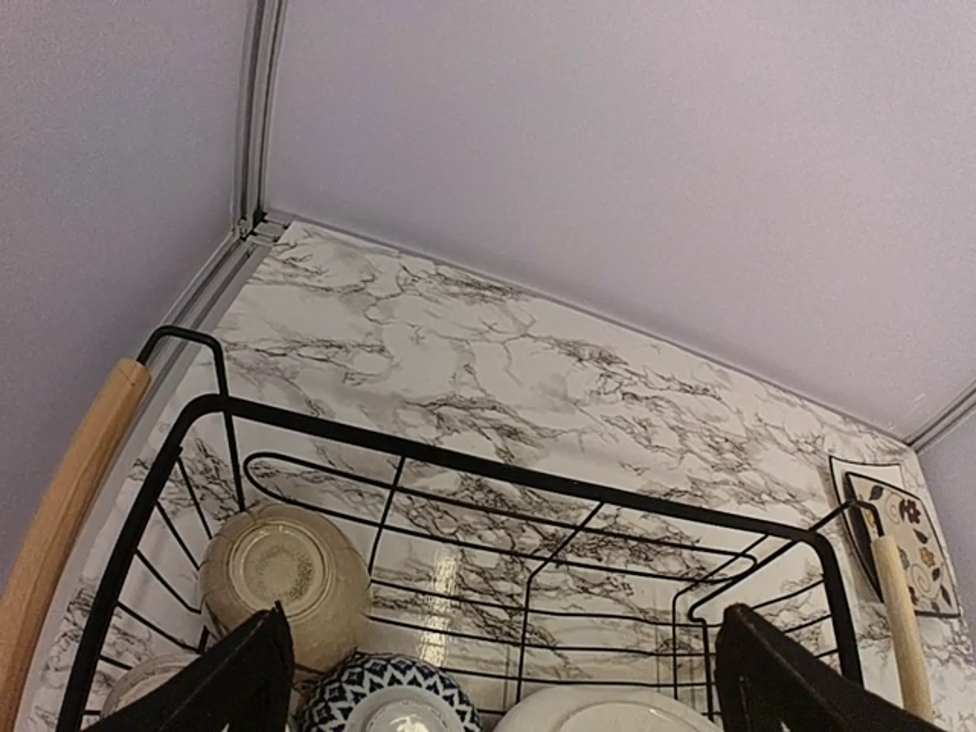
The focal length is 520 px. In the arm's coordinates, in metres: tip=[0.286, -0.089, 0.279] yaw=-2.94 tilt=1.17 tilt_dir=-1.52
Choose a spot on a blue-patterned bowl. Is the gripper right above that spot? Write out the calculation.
Blue-patterned bowl: at (382, 693)
Going straight down, the gripper lands at: (379, 702)
Gap right in the picture: about 0.001 m
Gap up in the picture: about 0.007 m
Picture right, in the arm's axes = (cos(yaw), sin(yaw)) = (cos(-2.94), sin(-2.94)) = (-0.980, -0.200)
Picture up, in the arm's axes = (-sin(yaw), cos(yaw)) = (0.200, -0.980)
Move = gap right * picture right + gap up * picture up = 0.001 * (-0.980, -0.200) + 0.007 * (0.200, -0.980) = (0.000, -0.007) m
New position = tip + move = (0.286, -0.089) + (0.000, -0.007) = (0.286, -0.096) m
Distance to move = sqrt(0.000^2 + (-0.007)^2) = 0.007 m
Lined up (within 0.02 m)? 0.007 < 0.02, so yes
